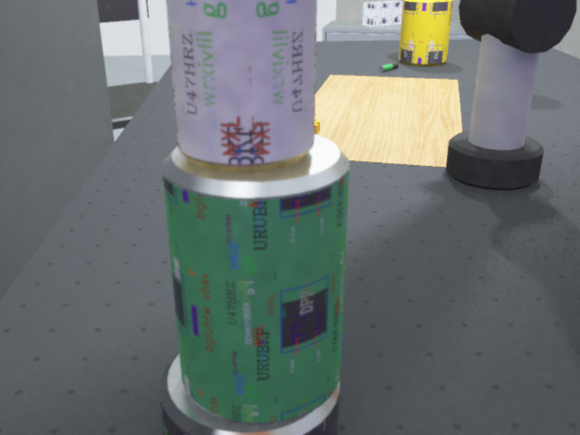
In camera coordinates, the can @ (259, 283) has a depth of 8.9 inches.
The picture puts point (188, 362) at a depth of 10.1 inches.
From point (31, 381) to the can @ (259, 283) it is 7.3 inches.
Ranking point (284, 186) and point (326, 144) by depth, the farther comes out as point (326, 144).
